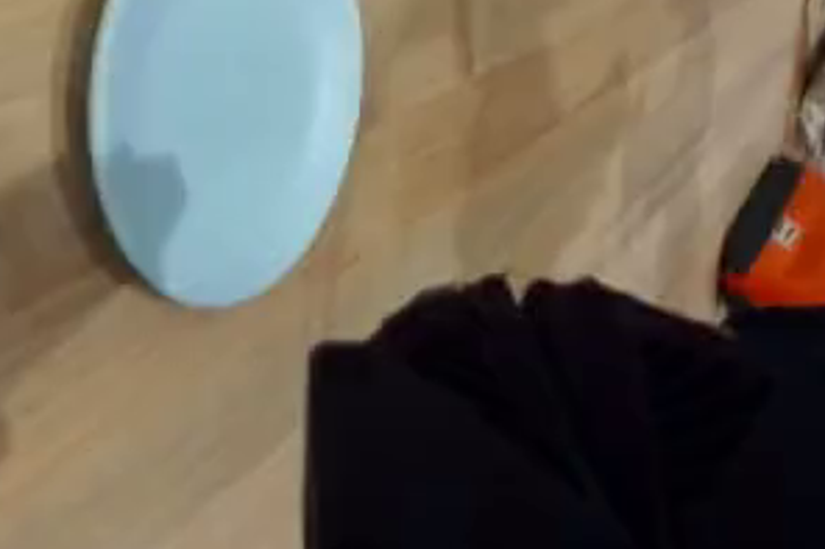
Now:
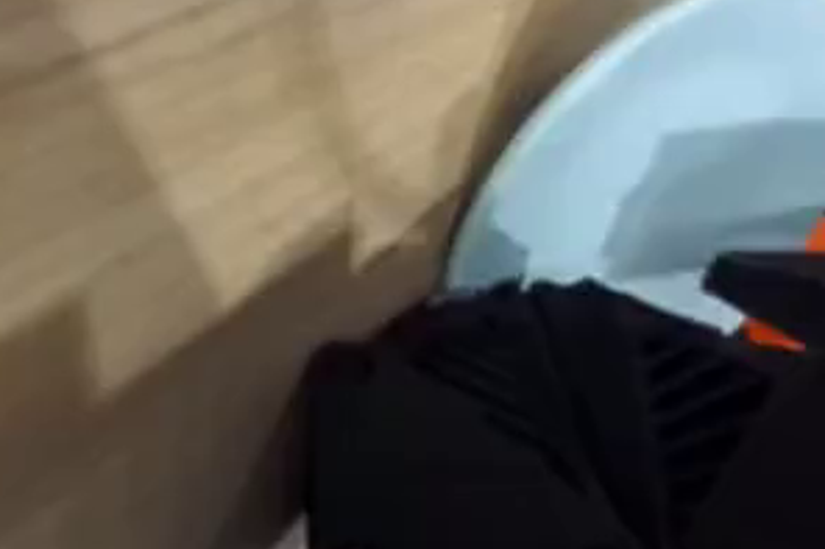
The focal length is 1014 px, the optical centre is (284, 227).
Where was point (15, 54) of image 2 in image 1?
out of view
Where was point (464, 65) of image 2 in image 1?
out of view
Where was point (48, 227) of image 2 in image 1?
out of view
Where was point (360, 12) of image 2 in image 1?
out of view
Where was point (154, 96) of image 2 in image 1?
out of view
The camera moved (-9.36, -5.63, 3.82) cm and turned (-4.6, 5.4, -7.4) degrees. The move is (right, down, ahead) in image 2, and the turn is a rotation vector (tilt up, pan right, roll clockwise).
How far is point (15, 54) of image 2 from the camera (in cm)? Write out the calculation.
Match in image 1: out of view, so can't triangulate
Depth by eye ≈ 8.2 cm
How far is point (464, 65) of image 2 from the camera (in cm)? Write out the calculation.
Match in image 1: out of view, so can't triangulate
Depth by eye ≈ 16.7 cm
